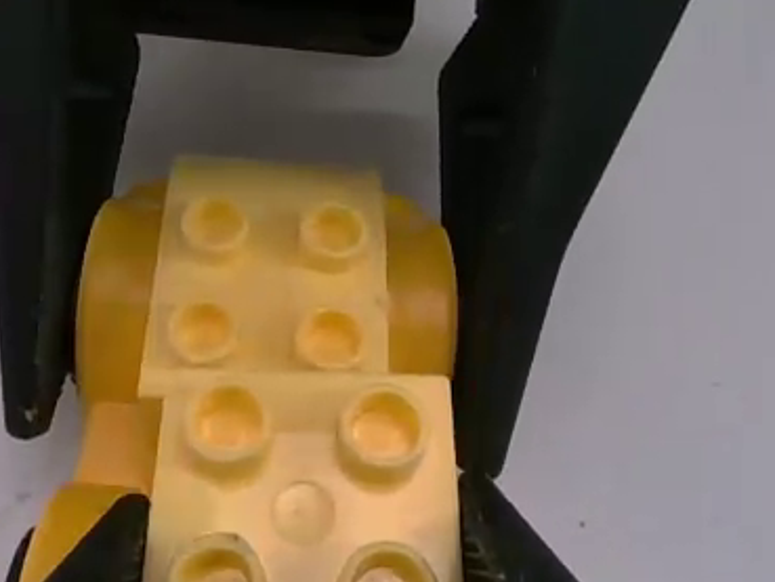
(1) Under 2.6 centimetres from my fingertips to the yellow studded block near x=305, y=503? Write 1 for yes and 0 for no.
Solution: 1
